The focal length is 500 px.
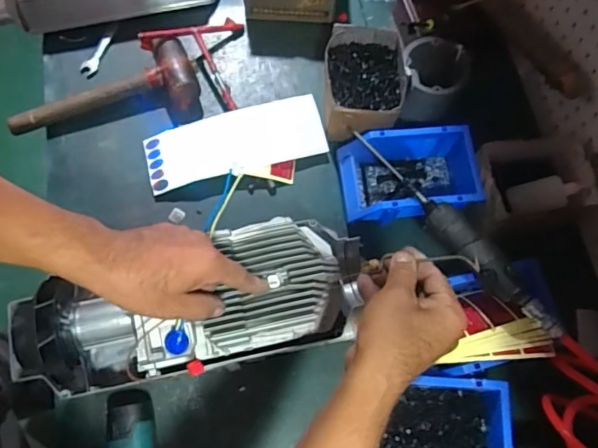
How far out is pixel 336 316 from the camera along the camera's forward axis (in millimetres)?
556

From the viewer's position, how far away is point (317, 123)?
751 millimetres

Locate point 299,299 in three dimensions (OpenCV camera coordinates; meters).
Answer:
(0.000, 0.077, 0.512)

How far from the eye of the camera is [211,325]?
50.0cm

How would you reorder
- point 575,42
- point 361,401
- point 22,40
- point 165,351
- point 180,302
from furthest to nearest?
1. point 22,40
2. point 575,42
3. point 165,351
4. point 180,302
5. point 361,401

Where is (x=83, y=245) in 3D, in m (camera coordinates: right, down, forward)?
(-0.163, 0.016, 0.379)

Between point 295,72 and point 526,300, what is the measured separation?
0.481 metres

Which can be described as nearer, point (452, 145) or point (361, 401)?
point (361, 401)

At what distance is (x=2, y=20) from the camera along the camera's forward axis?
792 mm

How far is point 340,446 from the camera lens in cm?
34.5

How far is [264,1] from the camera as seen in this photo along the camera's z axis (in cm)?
78.8

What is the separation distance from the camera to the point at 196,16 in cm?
84.7

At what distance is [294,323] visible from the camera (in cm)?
50.5

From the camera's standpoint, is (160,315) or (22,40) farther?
(22,40)

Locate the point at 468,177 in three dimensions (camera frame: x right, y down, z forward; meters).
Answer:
(0.255, -0.070, 0.752)

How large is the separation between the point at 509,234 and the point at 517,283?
20.6 cm

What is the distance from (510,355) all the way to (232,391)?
345mm

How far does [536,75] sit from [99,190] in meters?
0.677

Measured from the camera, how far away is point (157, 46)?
75.0 centimetres

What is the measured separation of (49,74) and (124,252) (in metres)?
0.525

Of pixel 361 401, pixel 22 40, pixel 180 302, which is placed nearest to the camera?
pixel 361 401

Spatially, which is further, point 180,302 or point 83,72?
point 83,72

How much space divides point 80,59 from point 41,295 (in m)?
0.450
